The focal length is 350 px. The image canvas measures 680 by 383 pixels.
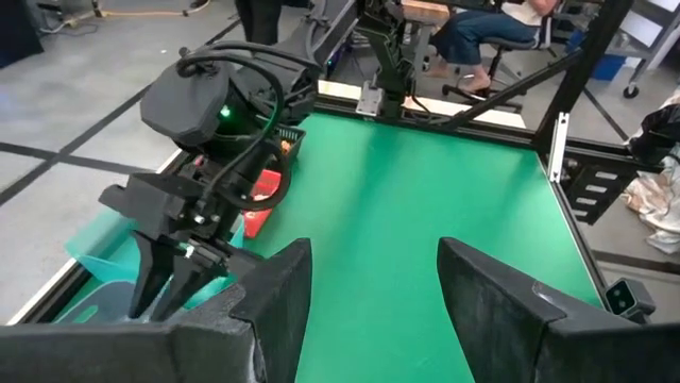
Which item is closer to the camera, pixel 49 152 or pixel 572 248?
pixel 572 248

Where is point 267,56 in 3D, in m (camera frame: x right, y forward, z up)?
(-0.078, 0.349, 0.140)

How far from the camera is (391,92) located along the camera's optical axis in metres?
0.798

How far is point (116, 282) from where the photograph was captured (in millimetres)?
384

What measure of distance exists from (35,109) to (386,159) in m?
2.474

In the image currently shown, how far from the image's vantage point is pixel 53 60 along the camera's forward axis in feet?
8.584

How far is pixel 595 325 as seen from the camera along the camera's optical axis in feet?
0.185

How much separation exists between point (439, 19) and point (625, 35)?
2437 millimetres

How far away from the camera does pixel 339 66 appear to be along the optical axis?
2.853 m

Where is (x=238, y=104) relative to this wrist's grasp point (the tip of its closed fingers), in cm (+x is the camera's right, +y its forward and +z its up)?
(-9.7, 17.5, 9.4)

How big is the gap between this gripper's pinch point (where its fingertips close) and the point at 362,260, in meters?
0.426

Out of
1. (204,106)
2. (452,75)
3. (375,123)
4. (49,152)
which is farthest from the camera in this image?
(452,75)

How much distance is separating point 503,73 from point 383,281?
122.12 inches

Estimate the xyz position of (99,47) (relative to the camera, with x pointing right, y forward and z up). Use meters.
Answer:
(-2.062, 2.876, 1.246)

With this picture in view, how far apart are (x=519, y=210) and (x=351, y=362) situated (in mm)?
446

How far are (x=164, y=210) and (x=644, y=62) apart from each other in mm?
4125

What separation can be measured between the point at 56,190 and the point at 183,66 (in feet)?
6.029

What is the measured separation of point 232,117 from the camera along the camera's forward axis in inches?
11.23

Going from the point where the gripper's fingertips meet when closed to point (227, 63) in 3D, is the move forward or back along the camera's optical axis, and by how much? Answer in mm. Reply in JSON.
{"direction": "forward", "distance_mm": 166}

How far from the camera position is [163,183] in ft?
1.005

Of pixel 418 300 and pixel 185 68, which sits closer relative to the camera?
pixel 185 68

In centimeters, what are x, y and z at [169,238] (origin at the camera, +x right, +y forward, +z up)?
(-15.5, 30.6, -3.9)

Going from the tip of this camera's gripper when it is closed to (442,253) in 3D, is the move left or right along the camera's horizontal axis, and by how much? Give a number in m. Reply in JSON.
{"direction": "right", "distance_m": 0.019}

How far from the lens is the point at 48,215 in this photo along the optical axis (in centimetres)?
150.9

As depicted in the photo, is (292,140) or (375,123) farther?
(375,123)

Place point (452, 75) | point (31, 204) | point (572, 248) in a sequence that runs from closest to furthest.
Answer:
point (572, 248) < point (31, 204) < point (452, 75)

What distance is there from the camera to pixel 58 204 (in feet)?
5.113
